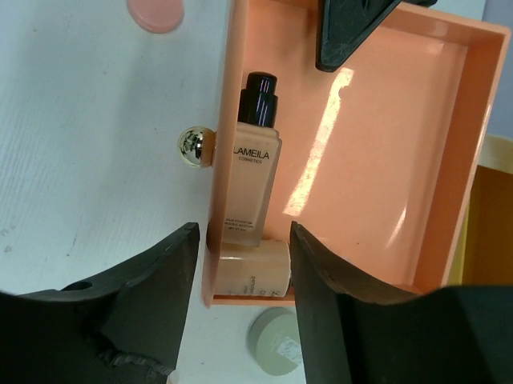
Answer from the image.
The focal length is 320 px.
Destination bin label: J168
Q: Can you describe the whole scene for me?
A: A black gripper reaches in from the bottom of the view over an open orange box on a pale surface. Inside the box are a beige bottle with a black cap and a shorter beige object. A few small round items lie on the surface outside the box, and another dark device part shows at the top.
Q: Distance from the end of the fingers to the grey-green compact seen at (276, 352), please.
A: 11.4 in
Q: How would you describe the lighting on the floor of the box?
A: Bright streaks of reflected light
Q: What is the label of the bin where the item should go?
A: The item should go in the bin labelled J168.
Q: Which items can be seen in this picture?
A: Foundation bottle, orange box, round discs, shiny ball, beige object, black gripper
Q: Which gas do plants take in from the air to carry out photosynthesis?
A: Plants take in carbon dioxide for photosynthesis.
